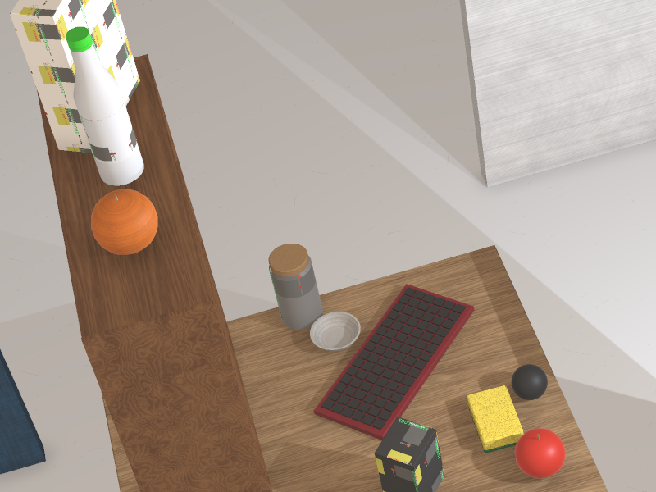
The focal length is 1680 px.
In camera coordinates, the box located at column 409, row 458 has a depth of 2.45 metres.
The actual distance between the spot at column 214, row 470 and the bowl located at column 335, row 331 is close to 0.60 metres.
The spot at column 393, row 334 sits 2.76 metres from the camera.
The jar located at column 295, row 286 sits 2.74 metres from the camera.
Of the spot at column 583, row 240 and the bowl located at column 335, row 331, the camera is farther from the spot at column 583, row 240.
The range from the camera to the spot at column 430, row 460 is 2.49 metres.
Relative to the camera, the sponge located at column 494, row 418 sits at a depth of 2.59 metres.
The photo places the spot at column 413, row 458 at a depth of 2.45 metres.
